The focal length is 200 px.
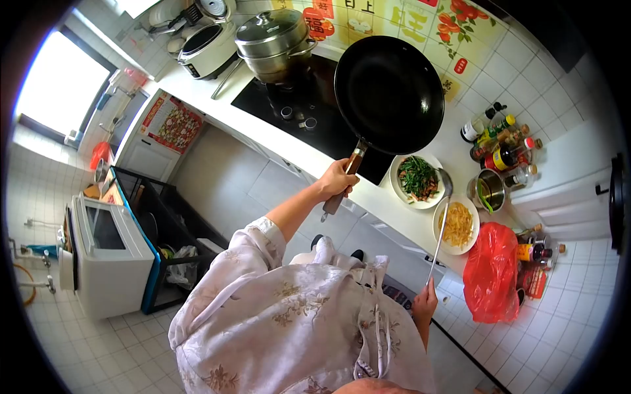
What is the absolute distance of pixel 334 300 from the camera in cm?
26.6

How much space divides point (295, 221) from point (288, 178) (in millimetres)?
1048

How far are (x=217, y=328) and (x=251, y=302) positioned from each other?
6.3 cm

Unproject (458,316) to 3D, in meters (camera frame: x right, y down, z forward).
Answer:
(0.793, 0.629, 0.789)

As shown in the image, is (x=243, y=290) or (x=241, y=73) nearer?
(x=243, y=290)

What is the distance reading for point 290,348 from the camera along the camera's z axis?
17.3 cm

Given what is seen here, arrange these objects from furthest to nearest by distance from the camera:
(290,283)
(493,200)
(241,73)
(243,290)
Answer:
(241,73)
(493,200)
(290,283)
(243,290)

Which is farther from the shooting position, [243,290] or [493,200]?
[493,200]

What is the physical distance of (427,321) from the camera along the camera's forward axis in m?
0.40

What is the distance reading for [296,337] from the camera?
188 mm

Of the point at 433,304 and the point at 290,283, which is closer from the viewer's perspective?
the point at 290,283

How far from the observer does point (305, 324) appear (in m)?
0.21

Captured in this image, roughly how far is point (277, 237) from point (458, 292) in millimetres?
1216

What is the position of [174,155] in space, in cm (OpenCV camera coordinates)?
(-132.5, -45.2, 151.7)

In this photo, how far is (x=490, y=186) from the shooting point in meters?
0.57

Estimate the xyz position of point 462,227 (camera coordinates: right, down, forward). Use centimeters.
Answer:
(51.0, 8.1, 56.7)

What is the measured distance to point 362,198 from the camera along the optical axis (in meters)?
0.65

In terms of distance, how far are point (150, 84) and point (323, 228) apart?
178.4cm

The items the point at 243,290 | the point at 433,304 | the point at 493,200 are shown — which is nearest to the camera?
the point at 243,290

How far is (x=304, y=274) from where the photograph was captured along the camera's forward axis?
0.31 m

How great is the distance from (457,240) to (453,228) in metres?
0.05

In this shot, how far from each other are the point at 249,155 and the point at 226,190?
0.35 meters

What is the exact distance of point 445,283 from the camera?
44.31 inches
